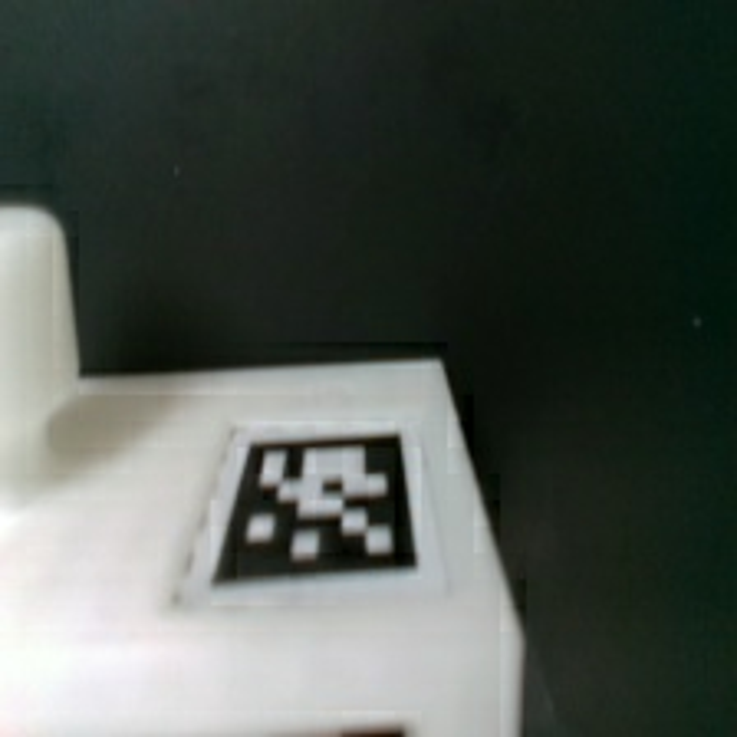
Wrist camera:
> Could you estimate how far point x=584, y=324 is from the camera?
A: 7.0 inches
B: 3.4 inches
B
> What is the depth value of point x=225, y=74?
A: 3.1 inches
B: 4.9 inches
A
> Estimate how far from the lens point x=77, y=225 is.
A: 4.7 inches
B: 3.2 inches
B
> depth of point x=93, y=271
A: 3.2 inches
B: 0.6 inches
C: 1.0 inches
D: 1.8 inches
A
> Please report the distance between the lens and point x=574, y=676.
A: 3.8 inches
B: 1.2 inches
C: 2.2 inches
A
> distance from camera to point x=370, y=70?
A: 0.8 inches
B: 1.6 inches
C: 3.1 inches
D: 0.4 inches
C
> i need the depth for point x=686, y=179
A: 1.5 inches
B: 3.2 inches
B
